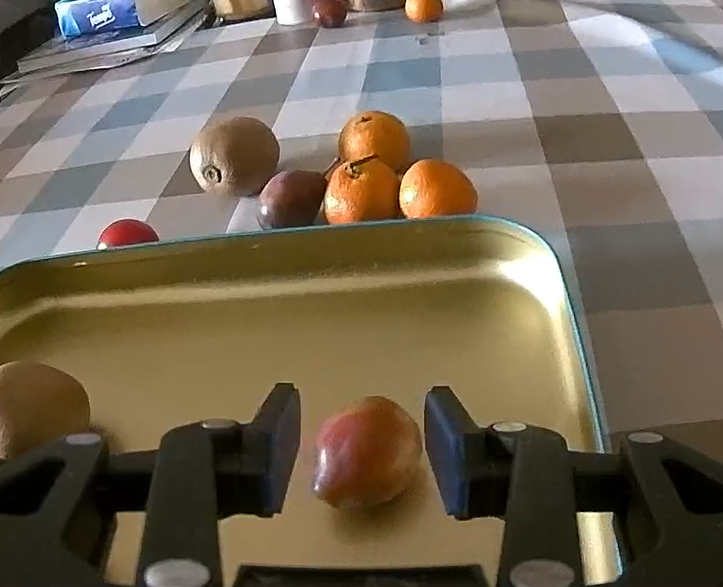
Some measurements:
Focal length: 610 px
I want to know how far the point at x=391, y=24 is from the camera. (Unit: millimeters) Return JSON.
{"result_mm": 583}

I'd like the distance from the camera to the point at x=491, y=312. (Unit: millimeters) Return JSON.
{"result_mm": 269}

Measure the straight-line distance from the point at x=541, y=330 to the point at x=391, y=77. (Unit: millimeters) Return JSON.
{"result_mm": 301}

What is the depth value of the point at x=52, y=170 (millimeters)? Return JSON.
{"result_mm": 467}

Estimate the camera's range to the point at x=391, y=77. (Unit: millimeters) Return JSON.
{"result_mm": 483}

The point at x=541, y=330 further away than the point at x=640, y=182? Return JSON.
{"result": false}

